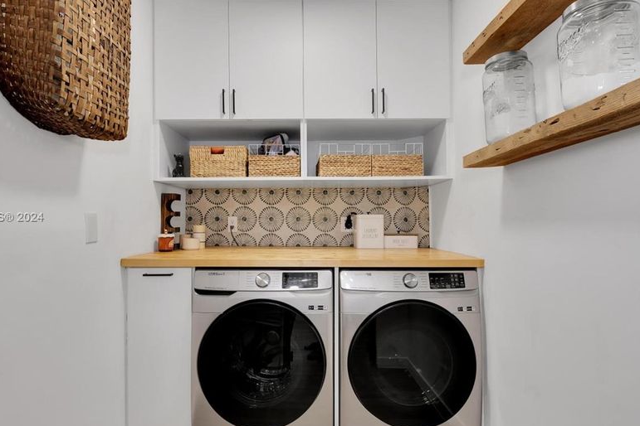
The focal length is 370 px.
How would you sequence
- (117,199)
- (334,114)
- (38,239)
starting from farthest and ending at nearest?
(334,114)
(117,199)
(38,239)

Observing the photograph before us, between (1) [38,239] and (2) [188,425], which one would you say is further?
(2) [188,425]

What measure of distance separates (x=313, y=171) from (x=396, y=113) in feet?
2.36

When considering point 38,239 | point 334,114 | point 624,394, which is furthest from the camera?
point 334,114

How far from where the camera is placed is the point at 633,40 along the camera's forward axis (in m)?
0.89

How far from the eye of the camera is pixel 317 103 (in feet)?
7.21

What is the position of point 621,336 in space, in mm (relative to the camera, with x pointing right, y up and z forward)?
(795, -329, 1001)

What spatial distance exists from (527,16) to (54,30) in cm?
142

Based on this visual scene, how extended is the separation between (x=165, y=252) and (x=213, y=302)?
1.80ft

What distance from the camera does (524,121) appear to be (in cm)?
133

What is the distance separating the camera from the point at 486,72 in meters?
1.46

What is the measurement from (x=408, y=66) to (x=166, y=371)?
6.94 feet

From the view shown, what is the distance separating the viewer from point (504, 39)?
1385 mm

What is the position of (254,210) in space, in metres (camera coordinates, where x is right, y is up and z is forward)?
(-0.46, 0.02, 2.59)

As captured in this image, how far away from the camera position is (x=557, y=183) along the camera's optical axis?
4.07 ft

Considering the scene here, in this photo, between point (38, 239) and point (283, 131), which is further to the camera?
point (283, 131)

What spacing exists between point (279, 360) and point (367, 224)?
1045 mm

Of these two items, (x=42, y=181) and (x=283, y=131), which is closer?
(x=42, y=181)

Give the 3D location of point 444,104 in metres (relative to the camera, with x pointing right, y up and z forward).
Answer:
(0.73, 0.64, 2.23)

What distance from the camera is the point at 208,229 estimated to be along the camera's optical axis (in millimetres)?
2592

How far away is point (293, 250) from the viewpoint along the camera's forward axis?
7.57 ft

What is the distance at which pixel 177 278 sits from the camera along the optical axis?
5.90ft

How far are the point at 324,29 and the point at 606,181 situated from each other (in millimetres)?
1712
